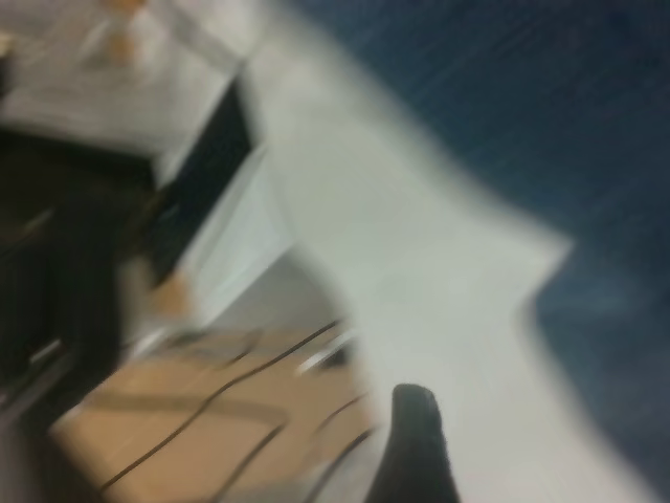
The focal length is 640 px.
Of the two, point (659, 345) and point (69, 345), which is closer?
point (659, 345)

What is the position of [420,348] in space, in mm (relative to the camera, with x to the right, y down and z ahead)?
(39, 39, 274)

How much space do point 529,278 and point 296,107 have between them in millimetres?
176

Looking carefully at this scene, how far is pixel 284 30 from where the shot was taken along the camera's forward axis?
1.233 ft

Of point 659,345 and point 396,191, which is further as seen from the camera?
point 396,191

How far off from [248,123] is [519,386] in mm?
237

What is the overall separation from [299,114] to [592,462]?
0.229 m

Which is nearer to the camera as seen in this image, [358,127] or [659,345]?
[659,345]

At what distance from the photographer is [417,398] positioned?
0.381 ft

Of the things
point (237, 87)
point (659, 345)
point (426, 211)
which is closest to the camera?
point (659, 345)

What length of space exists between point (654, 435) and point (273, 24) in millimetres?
298

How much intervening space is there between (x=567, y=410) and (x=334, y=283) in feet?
0.431

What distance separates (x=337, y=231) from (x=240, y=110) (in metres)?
0.128

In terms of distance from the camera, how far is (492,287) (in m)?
0.253

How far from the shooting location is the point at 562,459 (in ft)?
0.738

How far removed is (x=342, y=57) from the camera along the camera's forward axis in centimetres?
33.8

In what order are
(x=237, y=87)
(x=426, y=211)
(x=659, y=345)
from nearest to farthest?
(x=659, y=345)
(x=426, y=211)
(x=237, y=87)

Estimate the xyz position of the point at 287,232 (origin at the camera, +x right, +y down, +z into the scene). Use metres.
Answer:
(-0.024, -0.014, 0.356)

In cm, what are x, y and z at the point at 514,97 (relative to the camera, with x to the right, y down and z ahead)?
(7.6, -6.5, 26.2)

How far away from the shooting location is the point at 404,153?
0.982 ft

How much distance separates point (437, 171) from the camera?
285 millimetres

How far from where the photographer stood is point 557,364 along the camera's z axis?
0.758 ft

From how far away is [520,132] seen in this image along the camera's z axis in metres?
0.258
